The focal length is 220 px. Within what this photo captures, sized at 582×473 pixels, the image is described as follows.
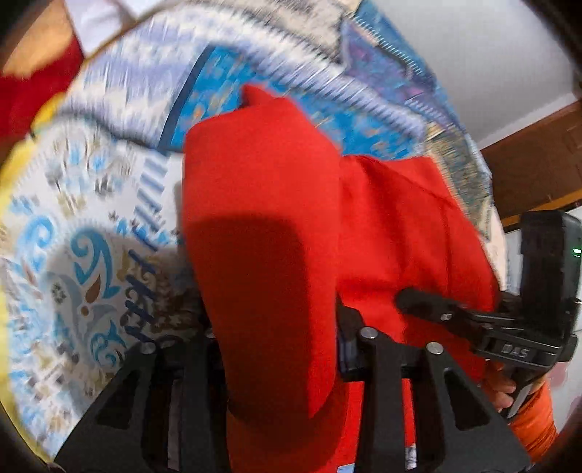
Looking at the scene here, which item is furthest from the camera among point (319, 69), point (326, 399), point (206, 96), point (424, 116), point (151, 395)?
point (424, 116)

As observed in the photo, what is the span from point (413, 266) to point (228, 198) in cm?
13.2

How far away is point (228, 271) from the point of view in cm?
6.6

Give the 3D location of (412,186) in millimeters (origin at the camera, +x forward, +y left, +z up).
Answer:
(151, -93, 37)

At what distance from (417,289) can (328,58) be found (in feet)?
0.935

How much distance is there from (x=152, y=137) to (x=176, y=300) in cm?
8.6

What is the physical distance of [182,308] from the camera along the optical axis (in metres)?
0.085

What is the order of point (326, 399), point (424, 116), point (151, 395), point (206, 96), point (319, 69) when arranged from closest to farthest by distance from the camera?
point (151, 395)
point (326, 399)
point (206, 96)
point (319, 69)
point (424, 116)

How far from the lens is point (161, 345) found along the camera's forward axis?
0.075 meters

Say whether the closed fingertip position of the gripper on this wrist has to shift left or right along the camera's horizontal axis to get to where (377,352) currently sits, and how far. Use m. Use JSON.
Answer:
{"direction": "right", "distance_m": 0.029}

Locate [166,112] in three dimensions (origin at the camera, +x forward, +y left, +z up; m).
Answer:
(0.103, 0.074, 0.072)

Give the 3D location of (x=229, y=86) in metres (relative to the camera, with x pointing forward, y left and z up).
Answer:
(0.139, 0.047, 0.113)

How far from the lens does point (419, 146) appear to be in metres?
0.225

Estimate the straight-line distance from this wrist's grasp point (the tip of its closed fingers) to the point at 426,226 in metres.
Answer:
0.109

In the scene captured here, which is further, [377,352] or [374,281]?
[374,281]

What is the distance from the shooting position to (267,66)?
0.164 meters

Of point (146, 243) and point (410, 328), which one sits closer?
point (146, 243)

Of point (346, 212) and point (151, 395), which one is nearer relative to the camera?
point (151, 395)

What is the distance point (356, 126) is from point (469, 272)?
16.8 centimetres

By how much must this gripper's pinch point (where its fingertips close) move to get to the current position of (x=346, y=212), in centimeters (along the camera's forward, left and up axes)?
(0.3, -3.4, 4.8)

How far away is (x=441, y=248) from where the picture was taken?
0.461 feet

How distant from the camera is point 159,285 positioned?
0.269 feet

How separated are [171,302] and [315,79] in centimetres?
22.5

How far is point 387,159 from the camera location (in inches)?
8.24

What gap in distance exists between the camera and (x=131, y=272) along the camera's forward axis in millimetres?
75

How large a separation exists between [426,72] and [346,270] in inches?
25.19

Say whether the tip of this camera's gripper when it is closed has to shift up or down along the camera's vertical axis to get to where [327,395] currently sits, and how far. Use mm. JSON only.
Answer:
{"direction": "down", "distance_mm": 25}
